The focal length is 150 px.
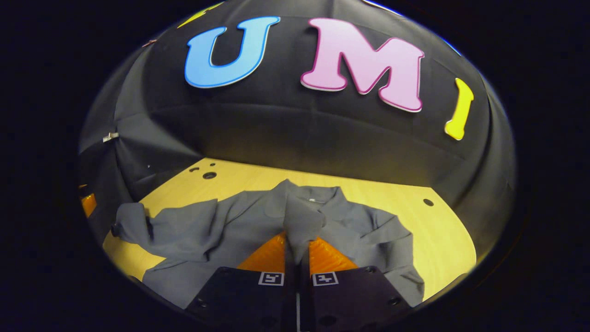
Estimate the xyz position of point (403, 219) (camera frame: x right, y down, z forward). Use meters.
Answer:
(0.318, 0.167, 0.331)

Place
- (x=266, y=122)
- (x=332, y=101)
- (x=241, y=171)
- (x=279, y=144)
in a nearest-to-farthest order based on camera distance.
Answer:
(x=332, y=101)
(x=266, y=122)
(x=279, y=144)
(x=241, y=171)

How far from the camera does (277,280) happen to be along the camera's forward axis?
60 millimetres

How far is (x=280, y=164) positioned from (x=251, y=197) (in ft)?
0.642

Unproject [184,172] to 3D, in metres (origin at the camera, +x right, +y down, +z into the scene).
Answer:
(-0.460, 0.013, 0.482)

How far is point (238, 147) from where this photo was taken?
0.505 meters

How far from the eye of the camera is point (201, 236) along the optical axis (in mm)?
224

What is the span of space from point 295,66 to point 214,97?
10.44 inches

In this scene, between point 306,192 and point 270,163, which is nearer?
point 306,192

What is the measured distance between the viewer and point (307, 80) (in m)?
0.313

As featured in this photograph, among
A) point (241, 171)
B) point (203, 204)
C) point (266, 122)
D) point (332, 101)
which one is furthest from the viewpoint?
point (241, 171)

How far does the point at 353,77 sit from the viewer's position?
0.944 ft

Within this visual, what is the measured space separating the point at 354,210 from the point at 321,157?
22.7 centimetres

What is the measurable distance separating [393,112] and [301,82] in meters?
0.278

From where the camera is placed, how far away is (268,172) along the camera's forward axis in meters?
0.535

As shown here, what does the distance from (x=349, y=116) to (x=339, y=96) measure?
0.073 meters

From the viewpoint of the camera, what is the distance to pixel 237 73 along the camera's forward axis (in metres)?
0.299

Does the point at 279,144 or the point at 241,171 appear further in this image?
the point at 241,171

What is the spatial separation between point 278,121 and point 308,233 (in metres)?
0.372

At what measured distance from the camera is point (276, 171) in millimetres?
544

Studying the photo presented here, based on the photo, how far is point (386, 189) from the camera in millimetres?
483

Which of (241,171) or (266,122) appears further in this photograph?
(241,171)

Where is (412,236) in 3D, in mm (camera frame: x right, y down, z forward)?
(267, 173, 225)
